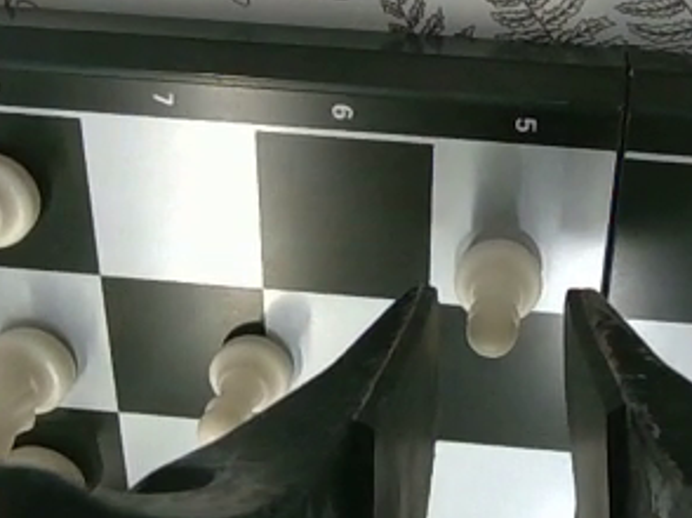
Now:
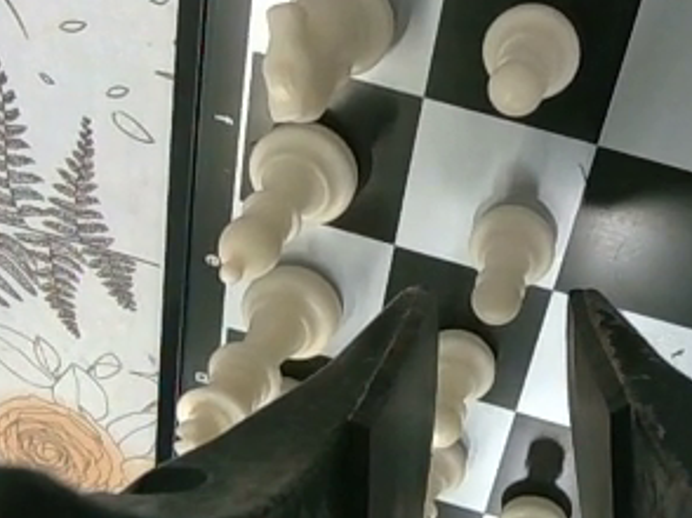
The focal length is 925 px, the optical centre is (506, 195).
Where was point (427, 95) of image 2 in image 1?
[120, 410]
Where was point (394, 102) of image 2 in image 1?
[94, 418]
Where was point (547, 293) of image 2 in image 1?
out of view
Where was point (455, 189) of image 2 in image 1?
hidden
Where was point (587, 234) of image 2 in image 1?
hidden
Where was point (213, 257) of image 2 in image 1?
out of view
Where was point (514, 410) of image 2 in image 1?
out of view
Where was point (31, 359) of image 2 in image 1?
out of view
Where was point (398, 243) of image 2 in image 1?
out of view
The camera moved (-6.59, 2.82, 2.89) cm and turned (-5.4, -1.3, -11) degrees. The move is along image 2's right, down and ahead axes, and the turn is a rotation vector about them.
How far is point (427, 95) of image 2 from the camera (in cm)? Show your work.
Same point in image 1: (120, 410)
Lens distortion: small
With the camera's turn undone = (120, 410) rotated by (5.4, 1.3, 11) degrees = (124, 245)
Shift in x = 124 - 427 = -303 px
Pixels from centre = 124 - 506 = -382 px
Depth = (focal length * move right - pixels from centre * move ahead) / shift = (925 * (-6.59) - (-382) * 2.89) / (-303) = (-6095.75 - (-1103.98)) / (-303) = -4991.77 / (-303) = 16.5 cm
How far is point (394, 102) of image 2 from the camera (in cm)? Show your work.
Same point in image 1: (94, 418)
Lens distortion: small
With the camera's turn undone = (94, 418) rotated by (5.4, 1.3, 11) degrees = (99, 248)
Shift in x = 99 - 394 = -295 px
Pixels from centre = 99 - 506 = -407 px
Depth = (focal length * move right - pixels from centre * move ahead) / shift = (925 * (-6.59) - (-407) * 2.89) / (-295) = (-6095.75 - (-1176.23)) / (-295) = -4919.52 / (-295) = 16.7 cm
